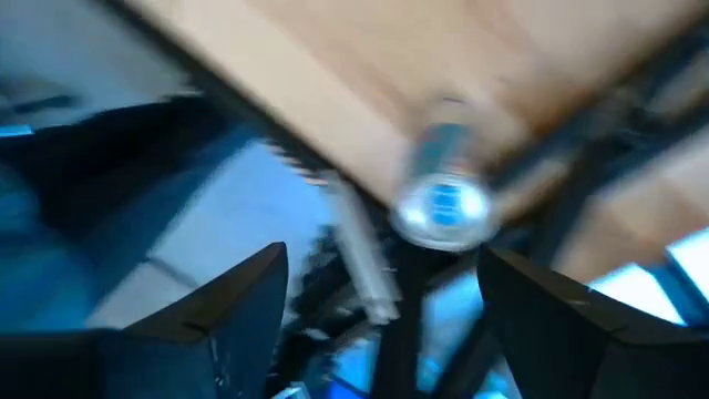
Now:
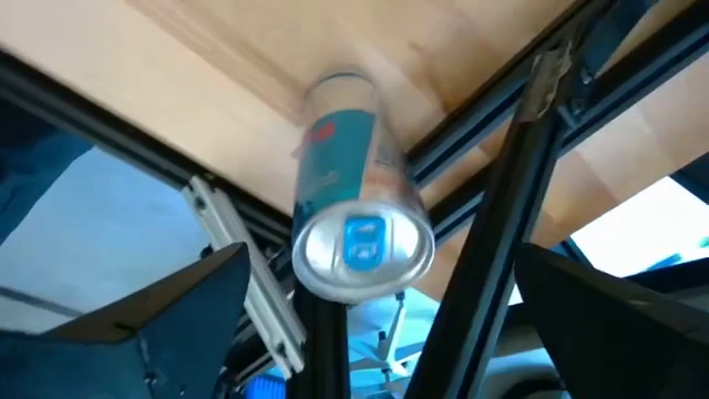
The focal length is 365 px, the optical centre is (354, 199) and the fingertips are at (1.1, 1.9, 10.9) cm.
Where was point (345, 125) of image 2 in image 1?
[442, 131]
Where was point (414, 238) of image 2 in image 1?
[479, 209]
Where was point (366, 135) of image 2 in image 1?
[457, 138]
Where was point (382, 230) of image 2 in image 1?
[458, 198]
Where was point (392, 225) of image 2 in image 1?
[466, 196]
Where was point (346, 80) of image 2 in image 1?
[447, 103]
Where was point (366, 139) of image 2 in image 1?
[456, 140]
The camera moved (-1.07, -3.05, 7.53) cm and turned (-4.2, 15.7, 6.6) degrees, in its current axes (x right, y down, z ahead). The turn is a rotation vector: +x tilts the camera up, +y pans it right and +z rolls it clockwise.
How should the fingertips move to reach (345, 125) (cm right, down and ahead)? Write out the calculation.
Match in image 1: (442, 131)
Lens distortion: small
Corrected for the turn = (442, 131) rotated by (4.2, -15.7, -6.6) degrees = (331, 101)
Disparity in y = 101 − 125 = -24 px
Pixels from centre = 101 − 199 = -98 px
Depth = (focal length × move down − pixels from centre × move ahead) / disparity = (365 × (-3.05) − (-98) × 7.53) / (-24) = (-1113.25 − (-737.94)) / (-24) = -375.31 / (-24) = 15.6 cm
Right of the camera = (x − centre x) × depth / focal length = (345 − 354) × 15.6 / 365 = -0.4 cm
Down from the camera = (y − centre y) × depth / focal length = (125 − 199) × 15.6 / 365 = -3.2 cm
Offset = (right, down, depth) − fingertips = (-0.4, -3.2, 15.6) − (1.1, 1.9, 10.9) = (-1.5, -5.1, 4.7) cm
Between the fingers? no
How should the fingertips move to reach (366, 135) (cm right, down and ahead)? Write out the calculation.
Match in image 1: (457, 138)
Lens distortion: small
Corrected for the turn = (457, 138) rotated by (4.2, -15.7, -6.6) degrees = (346, 107)
Disparity in y = 107 − 135 = -28 px
Pixels from centre = 107 − 199 = -92 px
Depth = (focal length × move down − pixels from centre × move ahead) / disparity = (365 × (-3.05) − (-92) × 7.53) / (-28) = (-1113.25 − (-692.76)) / (-28) = -420.49 / (-28) = 15.0 cm
Right of the camera = (x − centre x) × depth / focal length = (366 − 354) × 15.0 / 365 = 0.5 cm
Down from the camera = (y − centre y) × depth / focal length = (135 − 199) × 15.0 / 365 = -2.6 cm
Offset = (right, down, depth) − fingertips = (0.5, -2.6, 15.0) − (1.1, 1.9, 10.9) = (-0.6, -4.5, 4.1) cm
Between the fingers? no
